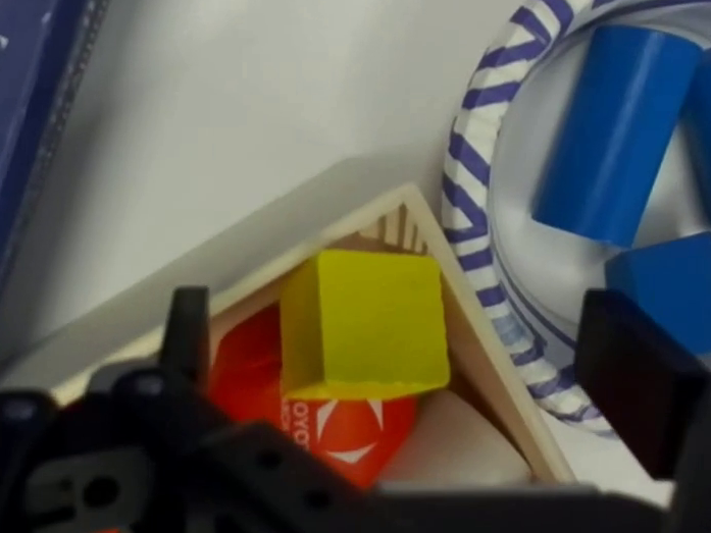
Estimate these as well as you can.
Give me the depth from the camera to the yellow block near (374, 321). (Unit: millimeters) 180 millimeters
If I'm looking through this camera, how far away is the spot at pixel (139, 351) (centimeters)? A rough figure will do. 18 centimeters
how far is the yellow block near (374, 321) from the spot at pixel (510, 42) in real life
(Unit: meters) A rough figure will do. 0.09 meters
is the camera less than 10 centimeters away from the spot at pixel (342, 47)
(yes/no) no
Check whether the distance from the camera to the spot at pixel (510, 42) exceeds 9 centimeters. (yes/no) yes
